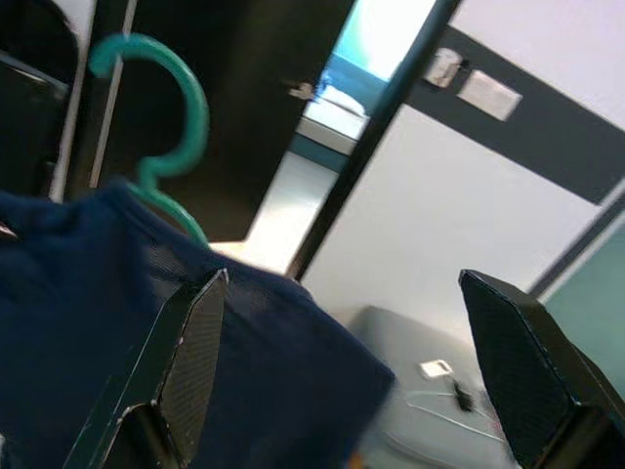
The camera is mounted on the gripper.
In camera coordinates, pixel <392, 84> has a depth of 111.7 centimetres.
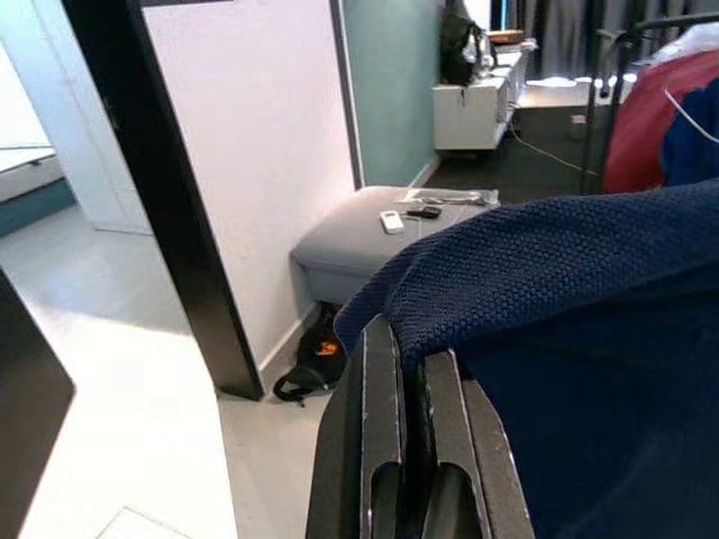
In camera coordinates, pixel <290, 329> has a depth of 136.5 centimetres.
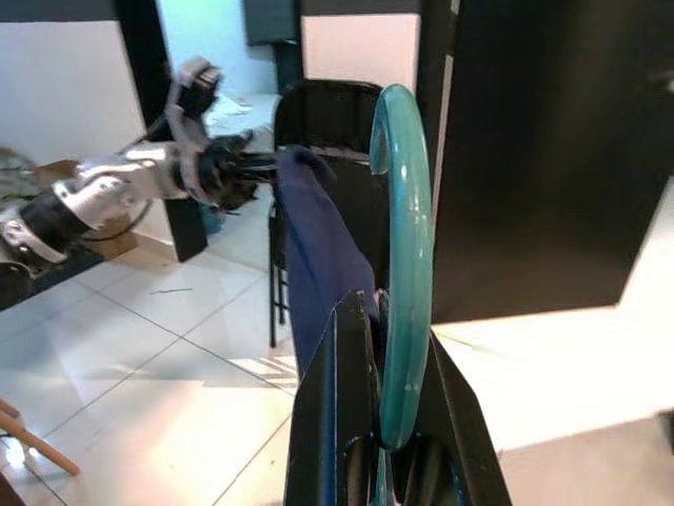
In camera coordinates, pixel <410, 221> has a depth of 6.2 centimetres.
